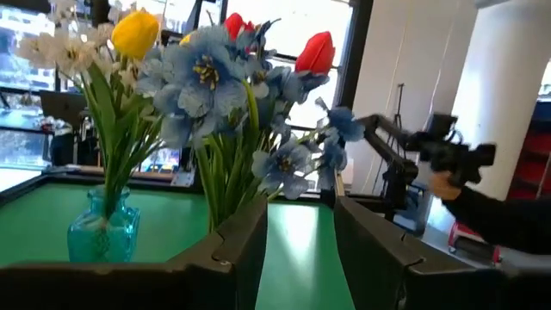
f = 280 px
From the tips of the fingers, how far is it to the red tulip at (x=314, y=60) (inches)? 6.2
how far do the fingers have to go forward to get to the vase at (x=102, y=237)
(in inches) 6.7
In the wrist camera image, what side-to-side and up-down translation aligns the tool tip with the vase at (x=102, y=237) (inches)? 8.4 left; 5.5 down
